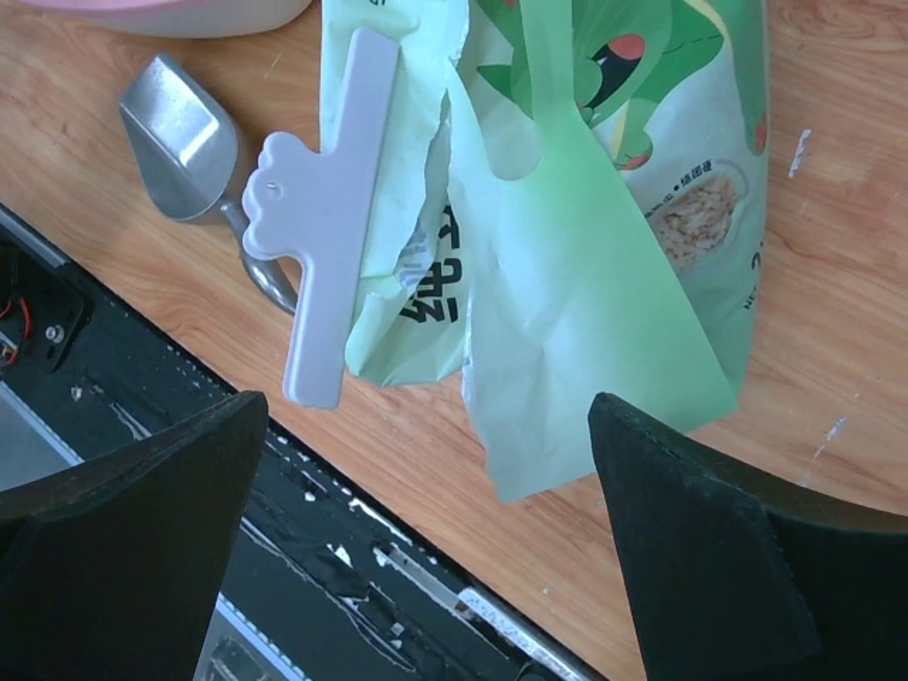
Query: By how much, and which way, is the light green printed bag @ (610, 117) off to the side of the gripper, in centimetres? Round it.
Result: right by 7
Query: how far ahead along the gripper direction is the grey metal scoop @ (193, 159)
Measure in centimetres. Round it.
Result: 26
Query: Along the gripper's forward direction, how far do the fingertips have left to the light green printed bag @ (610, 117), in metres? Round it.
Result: 0.12
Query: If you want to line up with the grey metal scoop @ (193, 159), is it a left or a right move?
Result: left
